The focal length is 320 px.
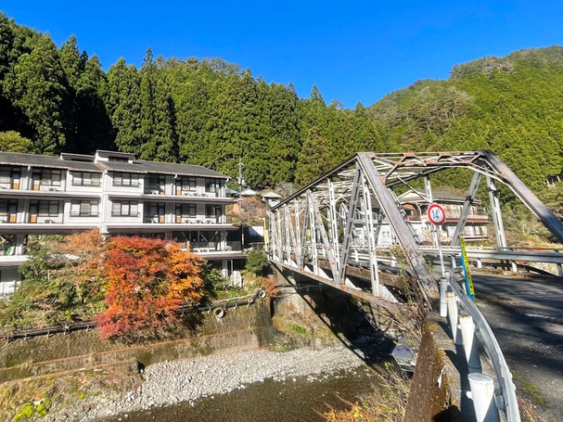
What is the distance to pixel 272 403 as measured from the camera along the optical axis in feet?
43.9

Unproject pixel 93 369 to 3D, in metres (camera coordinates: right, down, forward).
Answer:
(-8.27, 6.89, 13.13)

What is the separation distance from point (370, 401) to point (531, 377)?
5.53 meters

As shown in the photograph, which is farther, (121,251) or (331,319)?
(331,319)

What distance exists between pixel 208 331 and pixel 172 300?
2819mm

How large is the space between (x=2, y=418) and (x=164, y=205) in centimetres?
1488

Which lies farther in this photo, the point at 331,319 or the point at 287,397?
the point at 331,319

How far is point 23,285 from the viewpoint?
559 inches

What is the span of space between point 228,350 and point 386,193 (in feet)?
41.4

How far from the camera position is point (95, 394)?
39.5ft

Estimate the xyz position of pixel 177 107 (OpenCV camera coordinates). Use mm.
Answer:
(-13718, -13527, 39056)

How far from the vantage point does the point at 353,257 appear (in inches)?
714

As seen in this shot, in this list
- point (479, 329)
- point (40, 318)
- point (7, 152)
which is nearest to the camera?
point (479, 329)

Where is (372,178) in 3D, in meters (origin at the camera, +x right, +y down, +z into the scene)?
(2.36, -0.95, 9.54)

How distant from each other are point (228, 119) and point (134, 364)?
97.6ft

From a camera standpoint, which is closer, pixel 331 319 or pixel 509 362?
pixel 509 362

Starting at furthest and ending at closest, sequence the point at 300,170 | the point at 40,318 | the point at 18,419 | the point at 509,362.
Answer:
1. the point at 300,170
2. the point at 40,318
3. the point at 18,419
4. the point at 509,362

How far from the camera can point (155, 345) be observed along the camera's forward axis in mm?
15332

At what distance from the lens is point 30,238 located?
1651 cm

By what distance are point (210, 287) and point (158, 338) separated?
15.2ft

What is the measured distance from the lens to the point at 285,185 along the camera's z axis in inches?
1441

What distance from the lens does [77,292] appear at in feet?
49.1

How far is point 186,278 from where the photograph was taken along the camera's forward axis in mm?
16796
